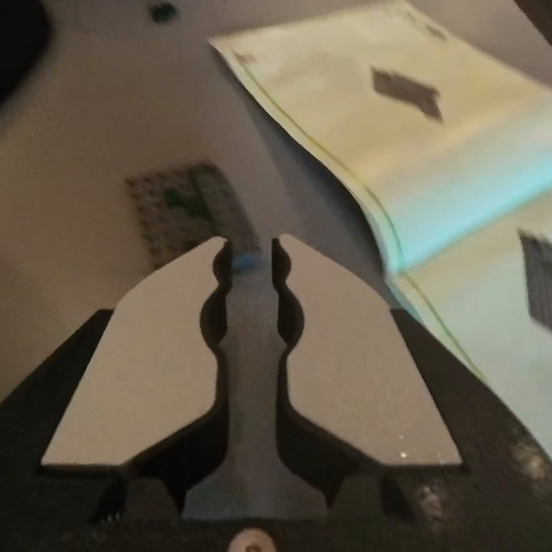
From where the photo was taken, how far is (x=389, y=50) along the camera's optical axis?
0.290m

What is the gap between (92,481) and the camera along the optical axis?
0.198 ft

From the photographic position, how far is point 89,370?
0.255 feet

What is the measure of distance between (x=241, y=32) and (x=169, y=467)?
285 millimetres

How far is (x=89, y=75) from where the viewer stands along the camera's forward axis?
0.227 m

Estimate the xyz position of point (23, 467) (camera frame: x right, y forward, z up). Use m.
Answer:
(-0.039, 0.061, -0.029)

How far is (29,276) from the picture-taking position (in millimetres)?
173

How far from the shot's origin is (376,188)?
0.209 meters

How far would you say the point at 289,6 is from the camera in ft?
0.975

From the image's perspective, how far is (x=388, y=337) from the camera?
0.089 meters

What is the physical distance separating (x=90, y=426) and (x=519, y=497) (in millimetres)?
67

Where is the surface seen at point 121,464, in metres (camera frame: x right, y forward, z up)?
(-0.024, 0.062, -0.029)

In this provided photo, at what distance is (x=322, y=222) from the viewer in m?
0.220

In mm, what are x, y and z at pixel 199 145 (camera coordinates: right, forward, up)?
(-43, 224, 73)
